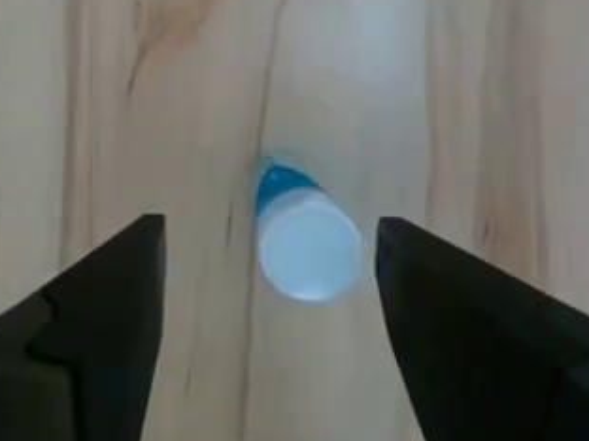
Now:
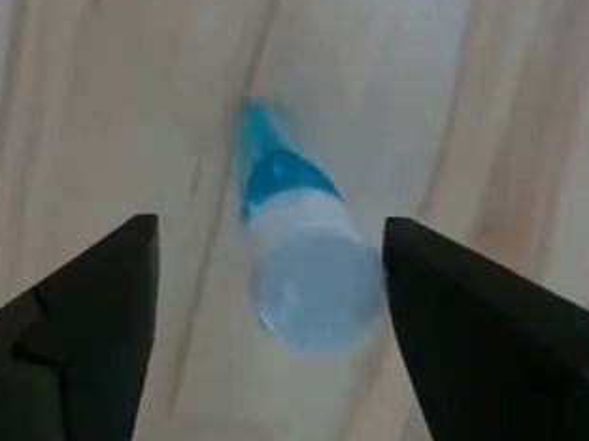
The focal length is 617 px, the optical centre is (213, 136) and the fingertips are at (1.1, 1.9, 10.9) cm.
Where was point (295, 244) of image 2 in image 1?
[289, 223]
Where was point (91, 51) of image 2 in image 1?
[130, 133]
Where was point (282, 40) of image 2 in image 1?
[280, 101]
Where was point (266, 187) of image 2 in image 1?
[269, 191]
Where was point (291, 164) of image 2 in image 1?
[289, 174]
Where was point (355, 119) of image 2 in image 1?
[354, 156]
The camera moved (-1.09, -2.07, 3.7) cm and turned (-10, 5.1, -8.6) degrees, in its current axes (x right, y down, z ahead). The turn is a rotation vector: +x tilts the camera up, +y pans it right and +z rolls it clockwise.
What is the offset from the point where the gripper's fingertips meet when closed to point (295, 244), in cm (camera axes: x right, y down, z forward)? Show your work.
Match in image 1: (289, 223)
Lens distortion: small
With the camera's turn undone = (289, 223) rotated by (10, -5.1, 8.6) degrees = (228, 121)
Disparity in y = 121 - 244 = -123 px
Pixels from centre = 121 - 136 = -15 px
Depth = (focal length * move down - pixels from centre * move ahead) / disparity = (617 * (-2.07) - (-15) * 3.7) / (-123) = (-1277.19 - (-55.5)) / (-123) = -1221.69 / (-123) = 9.9 cm
Right of the camera = (x - centre x) * depth / focal length = (295 - 213) * 9.9 / 617 = 1.3 cm
Down from the camera = (y - centre y) * depth / focal length = (244 - 136) * 9.9 / 617 = 1.7 cm
From the fingertips = (right, down, depth) - fingertips = (1.3, 1.7, 9.9) - (1.1, 1.9, 10.9) = (0.2, -0.2, -1.0) cm
If I closed now, would that point be between the fingertips? yes
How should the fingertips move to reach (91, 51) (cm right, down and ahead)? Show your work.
Match in image 1: (130, 133)
Lens distortion: small
With the camera's turn undone = (130, 133) rotated by (10, -5.1, 8.6) degrees = (81, 6)
Disparity in y = 6 - 51 = -45 px
Pixels from centre = 6 - 136 = -130 px
Depth = (focal length * move down - pixels from centre * move ahead) / disparity = (617 * (-2.07) - (-130) * 3.7) / (-45) = (-1277.19 - (-481)) / (-45) = -796.19 / (-45) = 17.7 cm
Right of the camera = (x - centre x) * depth / focal length = (91 - 213) * 17.7 / 617 = -3.5 cm
Down from the camera = (y - centre y) * depth / focal length = (51 - 136) * 17.7 / 617 = -2.4 cm
From the fingertips = (right, down, depth) - fingertips = (-3.5, -2.4, 17.7) - (1.1, 1.9, 10.9) = (-4.6, -4.3, 6.8) cm
If I closed now, would that point be between the fingertips? no
